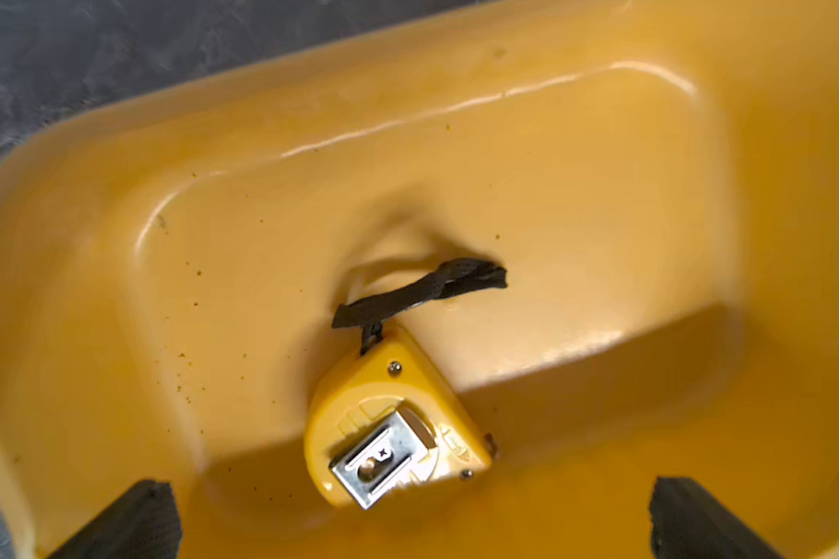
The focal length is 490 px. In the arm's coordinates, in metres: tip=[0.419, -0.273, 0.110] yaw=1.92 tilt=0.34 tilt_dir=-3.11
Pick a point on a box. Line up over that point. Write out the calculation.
Box: pixel (799, 186)
Going straight down, the gripper lands at: (378, 368)
Gap right in the picture ≈ 0.141 m
Gap up in the picture ≈ 0.055 m
Picture right, in the arm's axes = (cos(yaw), sin(yaw)) = (cos(1.92), sin(1.92)) = (-0.342, 0.940)
Picture up, in the arm's axes = (-sin(yaw), cos(yaw)) = (-0.940, -0.342)
Move = gap right × picture right + gap up × picture up = 0.141 × (-0.342, 0.940) + 0.055 × (-0.940, -0.342) = (-0.100, 0.114) m
Target = tip + move = (0.419, -0.273) + (-0.100, 0.114) = (0.319, -0.159) m
Length of the move = √((-0.100)² + 0.114²) = 0.152 m
Lined up before moving (within 0.02 m)? 0.152 ≥ 0.02, so no
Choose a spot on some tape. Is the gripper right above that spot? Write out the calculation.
Tape: pixel (392, 431)
Going straight down, the gripper lands at: (378, 368)
Gap right in the picture ≈ 0.005 m
Gap up in the picture ≈ -0.019 m
Picture right, in the arm's axes = (cos(yaw), sin(yaw)) = (cos(1.92), sin(1.92)) = (-0.342, 0.940)
Picture up, in the arm's axes = (-sin(yaw), cos(yaw)) = (-0.940, -0.342)
Move = gap right × picture right + gap up × picture up = 0.005 × (-0.342, 0.940) + (-0.019) × (-0.940, -0.342) = (0.016, 0.011) m
Target = tip + move = (0.419, -0.273) + (0.016, 0.011) = (0.435, -0.262) m
Length of the move = √(0.016² + 0.011²) = 0.019 m
Lined up (within 0.02 m)? 0.019 < 0.02, so yes
